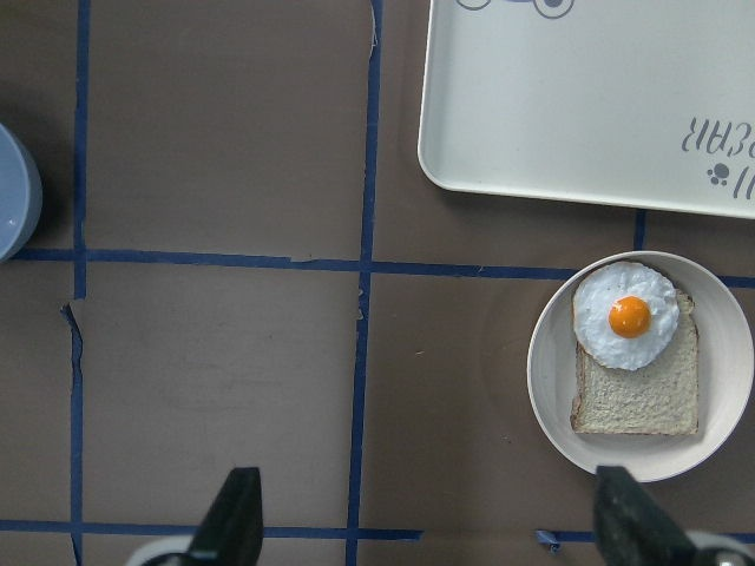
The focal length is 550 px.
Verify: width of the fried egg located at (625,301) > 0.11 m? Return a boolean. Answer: false
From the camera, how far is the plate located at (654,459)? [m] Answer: 0.479 m
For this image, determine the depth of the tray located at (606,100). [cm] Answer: 47.2 cm
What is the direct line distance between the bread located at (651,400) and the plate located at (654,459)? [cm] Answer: 5.5 cm
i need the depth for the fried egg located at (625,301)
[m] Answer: 0.452 m
